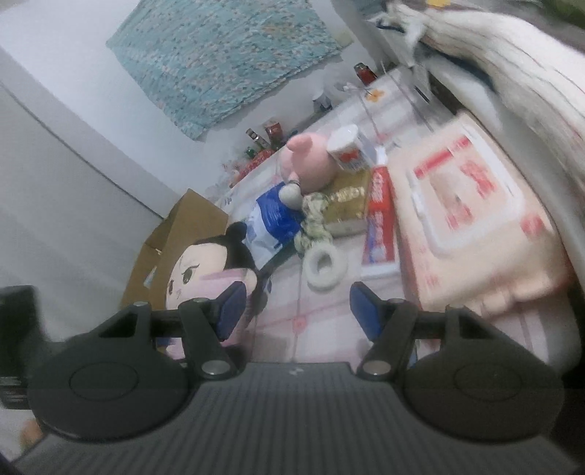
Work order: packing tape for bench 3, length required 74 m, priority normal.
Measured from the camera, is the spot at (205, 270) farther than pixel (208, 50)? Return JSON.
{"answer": false}
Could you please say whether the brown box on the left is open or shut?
Open
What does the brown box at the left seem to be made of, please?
Cardboard
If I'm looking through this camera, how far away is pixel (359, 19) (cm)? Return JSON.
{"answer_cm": 126.9}
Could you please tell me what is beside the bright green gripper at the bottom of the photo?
The gripper is black, not green.
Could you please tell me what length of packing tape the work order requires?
74 m
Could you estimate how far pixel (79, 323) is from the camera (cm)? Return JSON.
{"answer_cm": 101.6}
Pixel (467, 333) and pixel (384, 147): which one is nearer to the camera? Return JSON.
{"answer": "pixel (467, 333)"}
